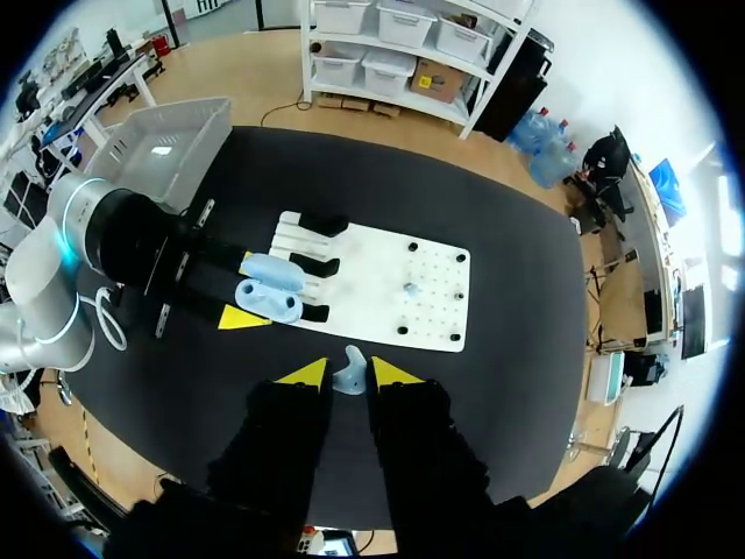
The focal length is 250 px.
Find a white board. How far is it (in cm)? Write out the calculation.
Location: (368, 299)
Edge pixels: (359, 339), (380, 230)
Apparent size = sqrt((380 - 359)**2 + (339 - 230)**2) = 111 px
True size ~ 15.8 cm
Depth = focal length * true size / apparent size = 250 * 15.8 / 111 = 35.6 cm
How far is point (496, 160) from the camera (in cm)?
146.4
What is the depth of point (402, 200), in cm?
38.2
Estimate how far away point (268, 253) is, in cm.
33.6
